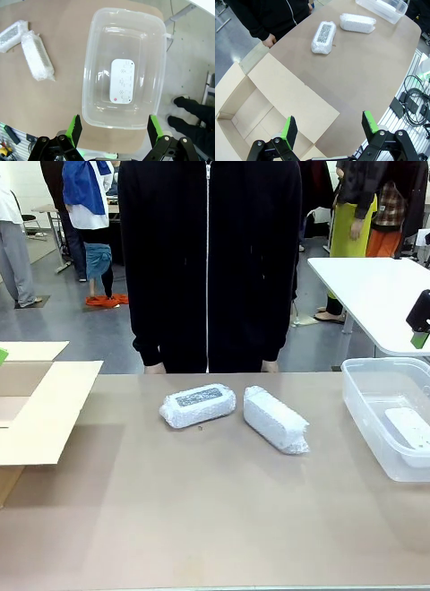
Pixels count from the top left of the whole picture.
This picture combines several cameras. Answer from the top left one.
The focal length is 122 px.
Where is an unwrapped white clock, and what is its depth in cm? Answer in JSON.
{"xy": [122, 80], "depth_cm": 36.1}
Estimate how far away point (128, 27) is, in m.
0.387
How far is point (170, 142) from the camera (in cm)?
8.4
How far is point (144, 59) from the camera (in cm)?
40.6
